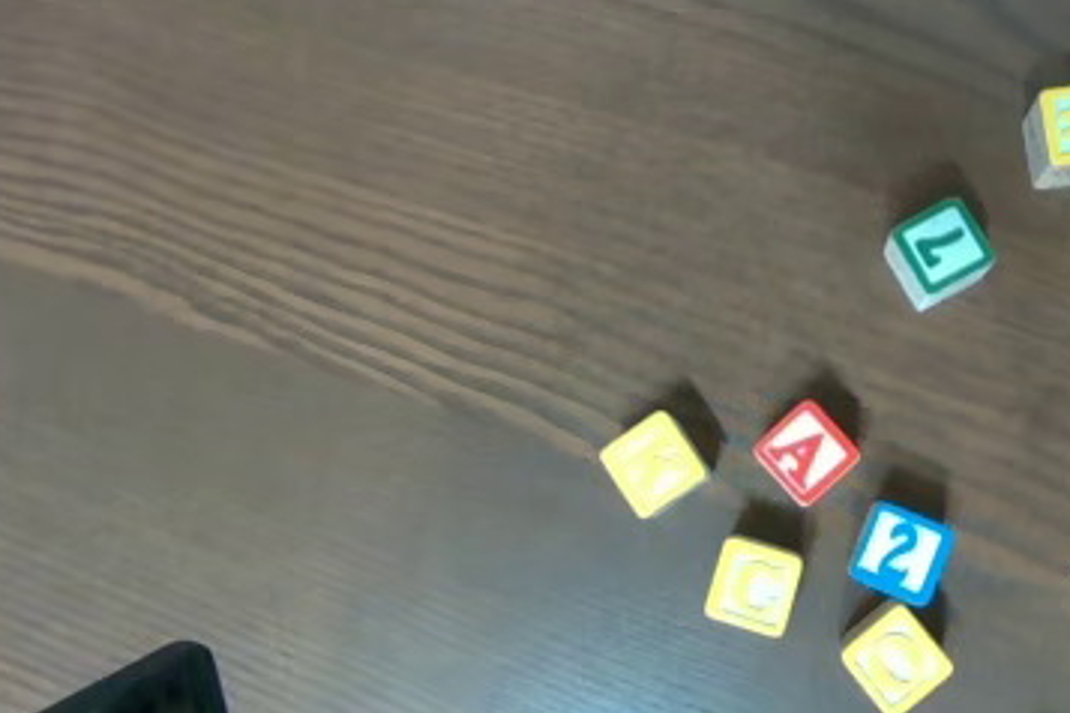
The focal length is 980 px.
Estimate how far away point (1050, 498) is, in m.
0.378
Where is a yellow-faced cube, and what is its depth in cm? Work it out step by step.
Position in the image: (894, 657)
Edge pixels: (863, 621), (923, 696)
Span in pixels = √((923 − 863)² + (696 − 621)²) = 96 px
Actual span ≈ 3.3 cm
Depth = focal length × actual span / span in pixels = 980 × 3.3 / 96 = 33.7 cm
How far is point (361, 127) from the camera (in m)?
0.432
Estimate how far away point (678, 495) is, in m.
0.369
